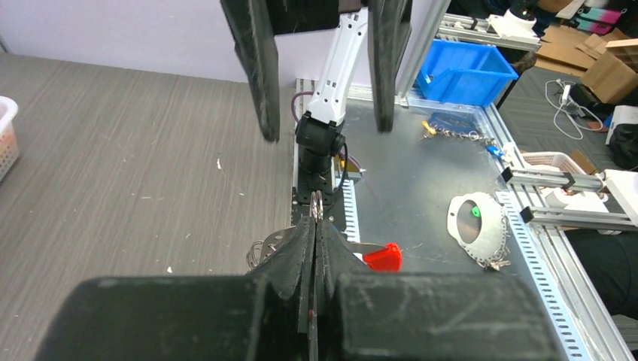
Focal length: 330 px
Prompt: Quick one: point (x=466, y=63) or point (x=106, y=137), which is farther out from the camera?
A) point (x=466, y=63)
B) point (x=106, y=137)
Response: A

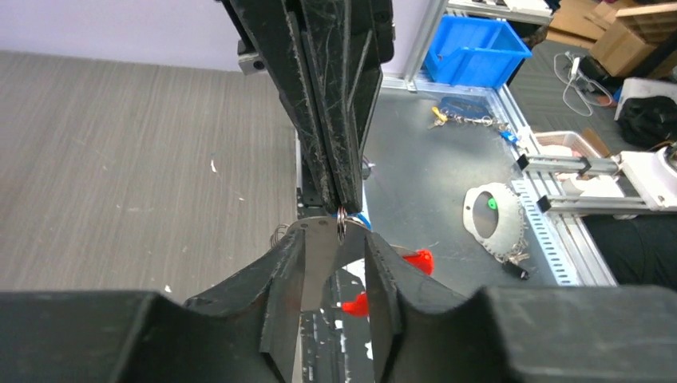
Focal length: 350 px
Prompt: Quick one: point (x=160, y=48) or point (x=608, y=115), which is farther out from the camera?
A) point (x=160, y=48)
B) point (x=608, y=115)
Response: B

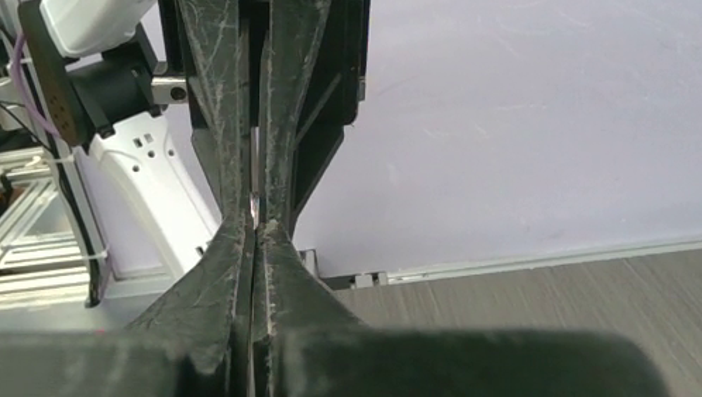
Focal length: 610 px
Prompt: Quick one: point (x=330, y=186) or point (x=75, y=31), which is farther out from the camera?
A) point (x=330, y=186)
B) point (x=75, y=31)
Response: A

